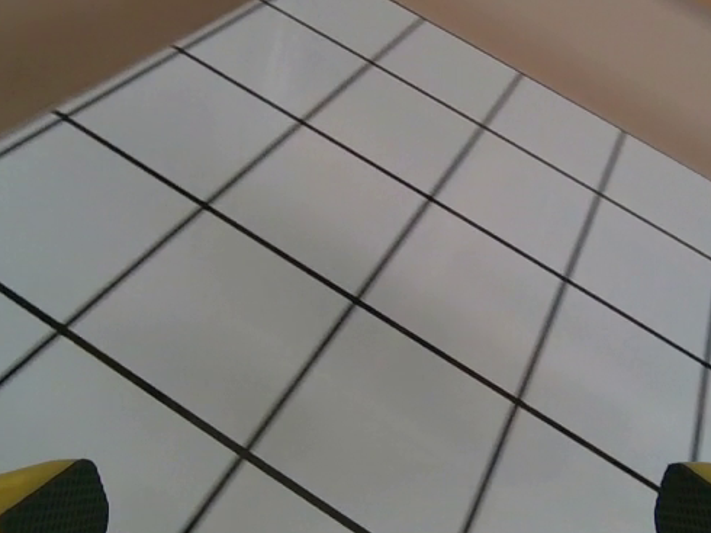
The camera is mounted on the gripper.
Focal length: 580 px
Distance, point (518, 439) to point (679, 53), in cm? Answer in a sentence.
The Euclidean distance from point (518, 439) to point (679, 53) measures 35 cm.
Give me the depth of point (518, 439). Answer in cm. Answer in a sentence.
Seen from the camera, point (518, 439) lies at a depth of 28 cm.
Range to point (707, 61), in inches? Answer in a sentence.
The camera is separated from point (707, 61) by 17 in.
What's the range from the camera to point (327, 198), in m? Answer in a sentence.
The camera sees point (327, 198) at a depth of 0.35 m.
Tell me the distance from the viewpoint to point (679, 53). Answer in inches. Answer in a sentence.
From the viewpoint of this photo, point (679, 53) is 17 in away.
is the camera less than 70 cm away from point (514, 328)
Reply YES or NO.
YES
